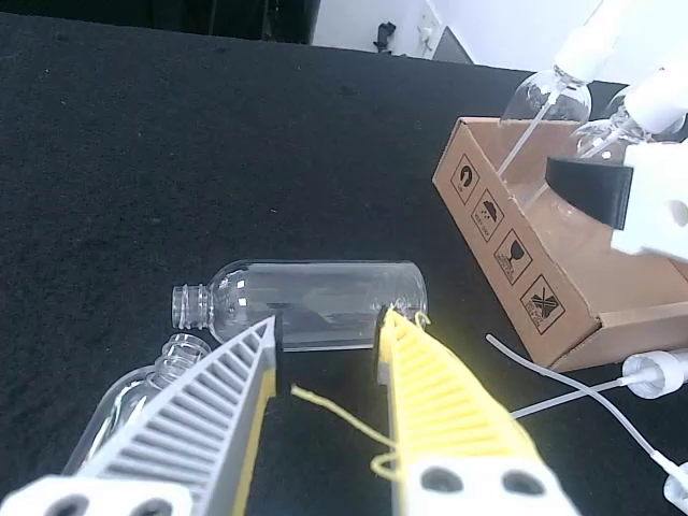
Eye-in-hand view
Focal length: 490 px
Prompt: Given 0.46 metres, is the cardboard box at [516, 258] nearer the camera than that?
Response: Yes.

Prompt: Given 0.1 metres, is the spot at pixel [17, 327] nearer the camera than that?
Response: No.

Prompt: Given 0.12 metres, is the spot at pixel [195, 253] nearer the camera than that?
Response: No.

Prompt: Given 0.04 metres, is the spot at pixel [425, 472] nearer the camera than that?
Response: No.

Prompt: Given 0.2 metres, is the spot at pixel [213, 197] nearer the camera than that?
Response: No.

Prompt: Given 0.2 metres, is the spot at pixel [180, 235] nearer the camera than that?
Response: No.

